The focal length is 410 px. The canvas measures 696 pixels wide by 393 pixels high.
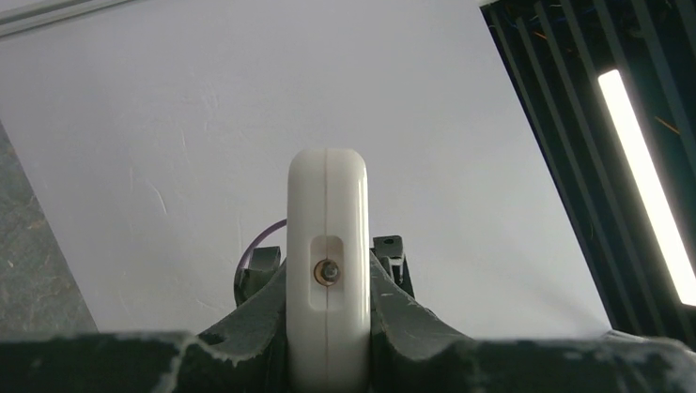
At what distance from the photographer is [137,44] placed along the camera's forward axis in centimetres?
71.7

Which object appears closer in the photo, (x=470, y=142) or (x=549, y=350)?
(x=549, y=350)

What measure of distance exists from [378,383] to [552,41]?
8.128 feet

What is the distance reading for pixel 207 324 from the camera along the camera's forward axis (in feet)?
2.32

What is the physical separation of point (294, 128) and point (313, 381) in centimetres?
72.1

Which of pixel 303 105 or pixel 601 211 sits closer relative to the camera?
pixel 303 105

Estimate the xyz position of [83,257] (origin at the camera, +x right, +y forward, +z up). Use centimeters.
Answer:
(-44.3, 65.9, -10.2)

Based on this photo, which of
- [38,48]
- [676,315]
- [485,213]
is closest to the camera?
[38,48]

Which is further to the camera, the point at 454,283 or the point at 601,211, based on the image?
the point at 601,211

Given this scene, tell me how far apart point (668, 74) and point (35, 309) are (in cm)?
226.1

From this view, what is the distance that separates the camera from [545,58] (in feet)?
7.54

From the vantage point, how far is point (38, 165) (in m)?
0.65

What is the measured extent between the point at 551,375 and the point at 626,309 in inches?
113.45

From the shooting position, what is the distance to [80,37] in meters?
0.69

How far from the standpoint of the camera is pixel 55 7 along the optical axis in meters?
0.67

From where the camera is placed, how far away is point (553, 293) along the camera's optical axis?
0.88 metres

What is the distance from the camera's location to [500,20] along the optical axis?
2.42 m

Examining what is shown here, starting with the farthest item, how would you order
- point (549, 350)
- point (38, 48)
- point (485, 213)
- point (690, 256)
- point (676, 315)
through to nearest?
1. point (676, 315)
2. point (690, 256)
3. point (485, 213)
4. point (38, 48)
5. point (549, 350)

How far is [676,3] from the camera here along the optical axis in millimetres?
1661

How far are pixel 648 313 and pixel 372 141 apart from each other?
2.29 metres

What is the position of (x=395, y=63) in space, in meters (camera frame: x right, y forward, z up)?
(0.096, 0.833, 0.270)

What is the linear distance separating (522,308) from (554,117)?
177.6 cm

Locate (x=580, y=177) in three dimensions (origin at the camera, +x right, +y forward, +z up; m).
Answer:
(1.302, 2.307, 0.105)
